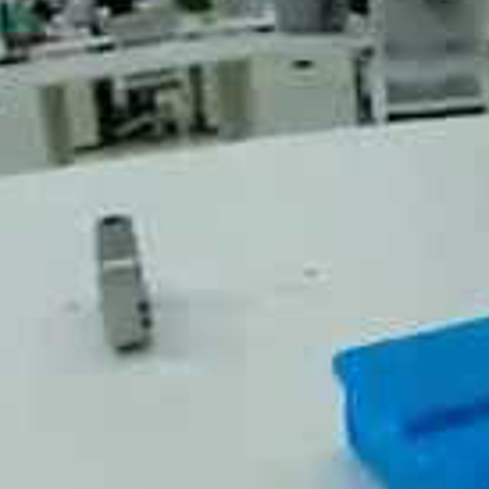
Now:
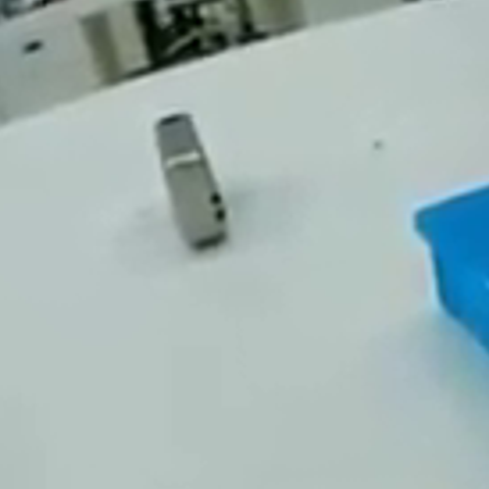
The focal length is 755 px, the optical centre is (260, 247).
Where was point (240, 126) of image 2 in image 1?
[179, 232]
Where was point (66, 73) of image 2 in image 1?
[17, 139]
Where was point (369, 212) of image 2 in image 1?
[291, 342]
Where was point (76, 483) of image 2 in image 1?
out of view
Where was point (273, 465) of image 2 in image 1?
out of view
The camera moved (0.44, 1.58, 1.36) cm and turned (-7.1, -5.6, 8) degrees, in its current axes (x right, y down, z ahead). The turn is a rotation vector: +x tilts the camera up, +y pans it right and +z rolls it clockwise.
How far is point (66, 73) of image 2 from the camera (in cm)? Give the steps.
Match in image 1: (17, 139)
Lens distortion: too large to triangulate
Depth by eye ≈ 263.4 cm
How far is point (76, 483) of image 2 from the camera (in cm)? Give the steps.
Match in image 1: out of view, so can't triangulate
Depth by eye ≈ 33.8 cm
